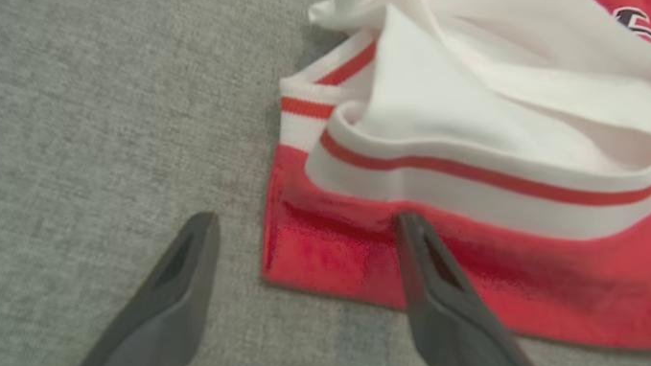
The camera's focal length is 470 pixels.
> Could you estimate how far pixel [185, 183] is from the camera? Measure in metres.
0.104 metres.
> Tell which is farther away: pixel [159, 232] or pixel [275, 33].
Pixel [275, 33].
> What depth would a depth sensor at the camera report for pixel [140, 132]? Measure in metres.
0.105 metres.
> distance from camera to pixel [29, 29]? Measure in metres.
0.106 metres.
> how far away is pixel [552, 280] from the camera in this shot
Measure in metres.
0.120 metres.
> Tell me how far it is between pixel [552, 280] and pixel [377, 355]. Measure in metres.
0.051 metres.
